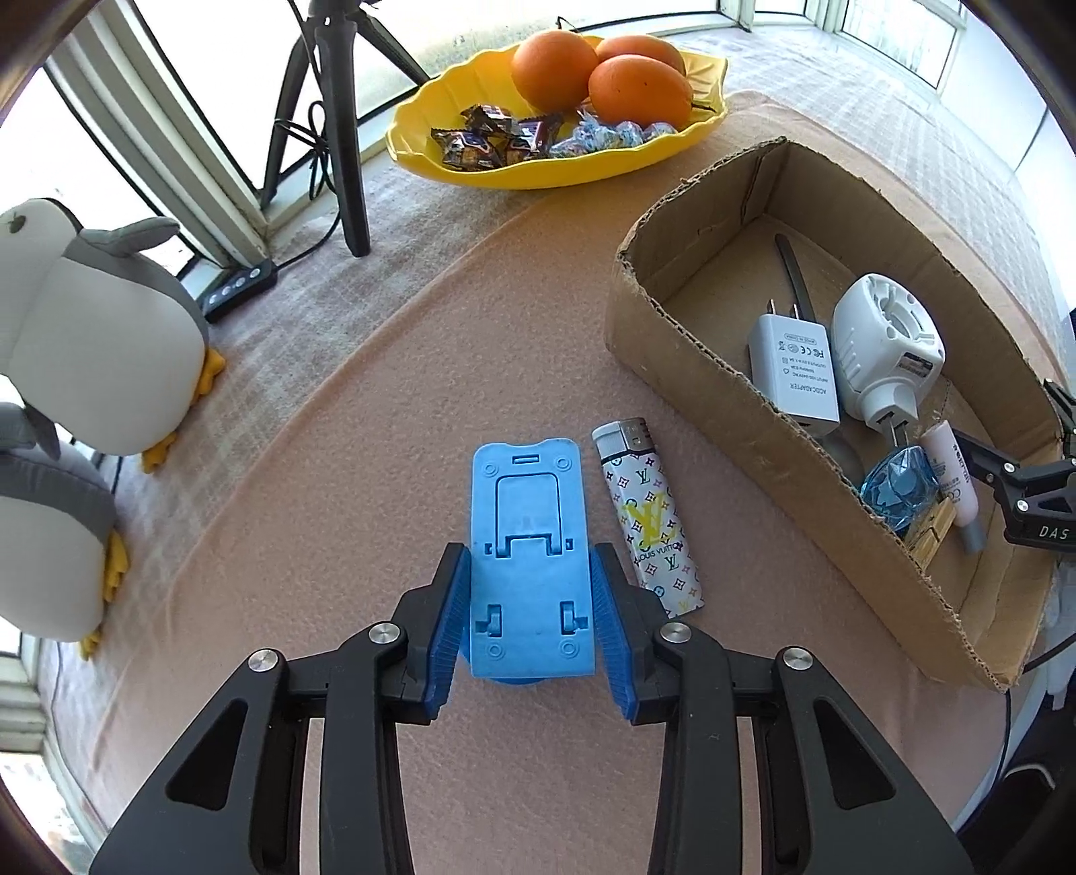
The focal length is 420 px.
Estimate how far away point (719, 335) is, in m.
0.175
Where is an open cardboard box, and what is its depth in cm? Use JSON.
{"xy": [680, 351], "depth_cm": 12.1}
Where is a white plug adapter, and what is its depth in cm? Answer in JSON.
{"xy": [794, 374], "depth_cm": 13.7}
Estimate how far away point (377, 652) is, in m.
0.070
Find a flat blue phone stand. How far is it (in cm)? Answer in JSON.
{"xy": [532, 552], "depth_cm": 12.0}
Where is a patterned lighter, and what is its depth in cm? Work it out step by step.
Position in the image: (647, 519)
Edges: (621, 527), (676, 510)
Apparent size = sqrt((676 - 621)^2 + (527 - 510)^2) = 58 px
True size ≈ 2.2 cm
Depth = focal length * true size / apparent size = 420 * 2.2 / 58 = 15.9 cm
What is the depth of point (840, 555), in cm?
12.7
